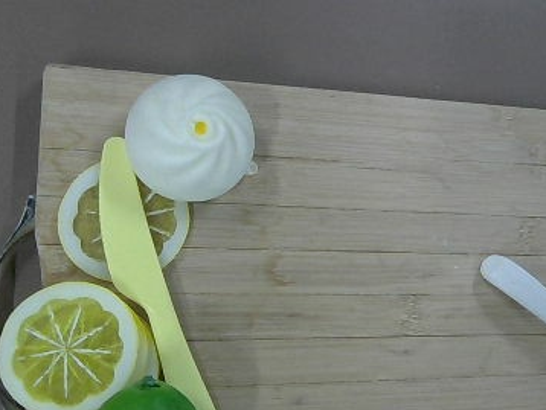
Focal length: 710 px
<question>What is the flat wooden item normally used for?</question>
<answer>Cutting food on</answer>
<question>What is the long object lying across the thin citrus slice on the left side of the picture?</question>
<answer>It is a pale yellow toy-like knife.</answer>
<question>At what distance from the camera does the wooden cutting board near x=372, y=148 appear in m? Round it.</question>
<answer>0.39</answer>
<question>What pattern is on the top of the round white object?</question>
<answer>Swirled ridges</answer>
